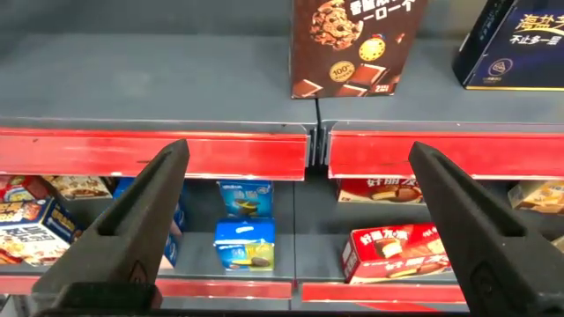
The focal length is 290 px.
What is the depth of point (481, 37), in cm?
24.9
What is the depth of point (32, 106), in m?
0.250
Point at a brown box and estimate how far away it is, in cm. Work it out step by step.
Pixel: (353, 35)
Endpoints: (292, 49), (408, 49)
Apparent size = 408 − 292 = 116 px
Real size ≈ 9.5 cm
Depth = focal length × real size / apparent size = 290 × 9.5 / 116 = 23.8 cm
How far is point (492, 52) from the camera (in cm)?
24.5
